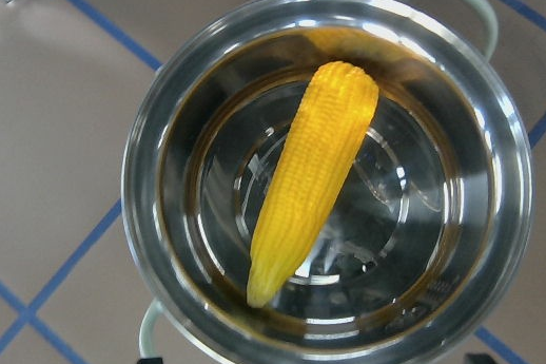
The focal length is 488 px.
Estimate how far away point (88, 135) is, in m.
0.438
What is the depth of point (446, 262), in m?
0.327
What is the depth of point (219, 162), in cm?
36.6
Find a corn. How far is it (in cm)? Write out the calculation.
Position in the image: (312, 179)
Edges: (255, 308), (355, 66)
Apparent size = √((355 − 255)² + (308 − 66)²) = 262 px
Actual size ≈ 17.8 cm
Depth = focal length × actual size / apparent size = 488 × 17.8 / 262 = 33.2 cm
